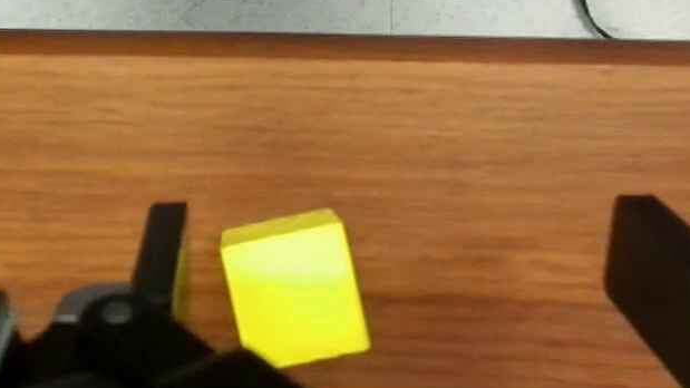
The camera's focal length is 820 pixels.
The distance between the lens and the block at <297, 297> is 8.2 inches.
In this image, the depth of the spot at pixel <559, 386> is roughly 9.2 inches.
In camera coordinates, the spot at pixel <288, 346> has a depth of 8.2 inches.
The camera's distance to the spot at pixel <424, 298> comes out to 9.0 inches.
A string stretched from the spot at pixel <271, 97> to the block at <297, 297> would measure 2.2 inches.
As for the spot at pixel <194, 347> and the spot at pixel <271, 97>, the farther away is the spot at pixel <271, 97>.
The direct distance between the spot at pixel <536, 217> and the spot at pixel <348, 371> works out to 2.6 inches.
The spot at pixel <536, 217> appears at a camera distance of 9.0 inches.
